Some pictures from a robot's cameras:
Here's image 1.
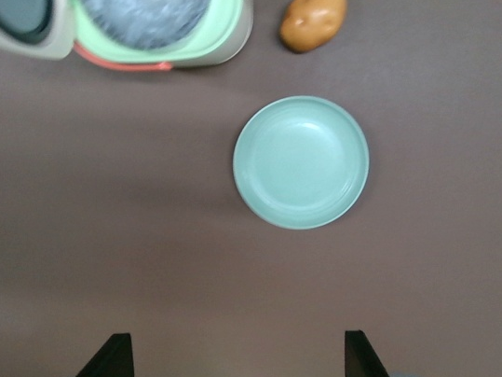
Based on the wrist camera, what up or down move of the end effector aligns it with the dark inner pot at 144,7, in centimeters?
Up by 22 centimeters.
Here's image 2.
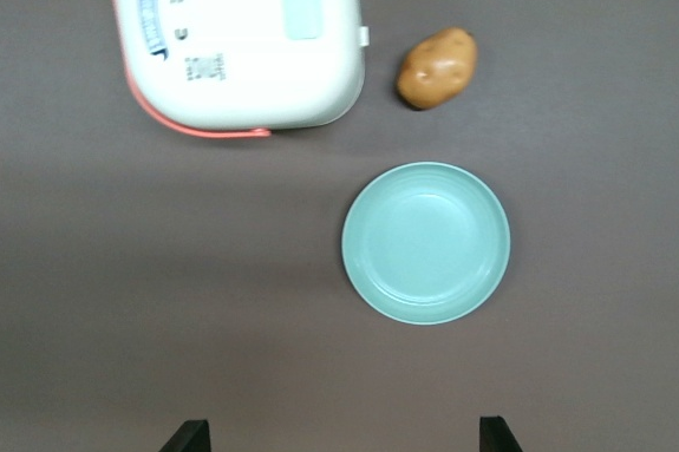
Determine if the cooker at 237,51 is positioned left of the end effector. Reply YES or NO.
YES.
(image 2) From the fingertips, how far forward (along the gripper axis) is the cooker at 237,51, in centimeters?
22 centimeters.
